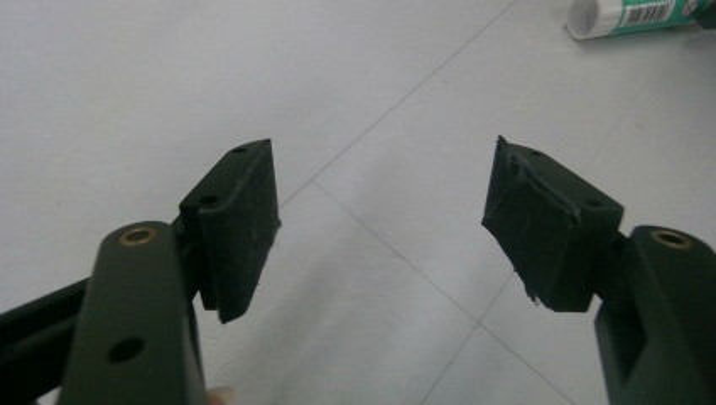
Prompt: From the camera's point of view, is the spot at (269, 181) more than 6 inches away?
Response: no

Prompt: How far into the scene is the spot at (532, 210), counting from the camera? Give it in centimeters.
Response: 8.8

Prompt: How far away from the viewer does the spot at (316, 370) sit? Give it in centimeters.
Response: 13.3

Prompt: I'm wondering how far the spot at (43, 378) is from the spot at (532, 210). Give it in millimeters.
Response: 104

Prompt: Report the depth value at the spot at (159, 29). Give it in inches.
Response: 8.0

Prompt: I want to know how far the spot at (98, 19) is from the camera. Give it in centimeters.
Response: 20.2

